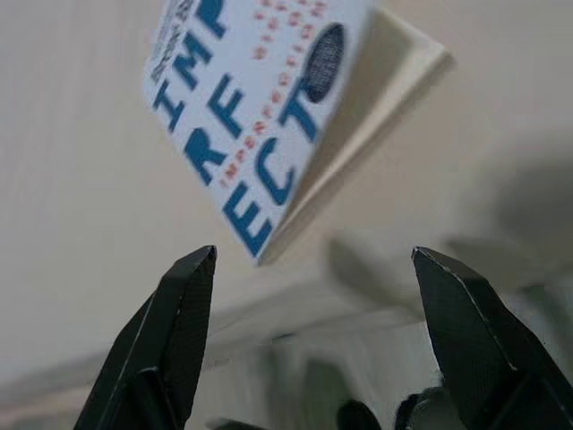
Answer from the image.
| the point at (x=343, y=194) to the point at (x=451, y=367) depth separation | 7 centimeters |
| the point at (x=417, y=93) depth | 14 centimeters |
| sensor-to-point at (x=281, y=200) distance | 16 centimeters |
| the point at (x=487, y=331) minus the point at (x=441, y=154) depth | -6 centimeters |
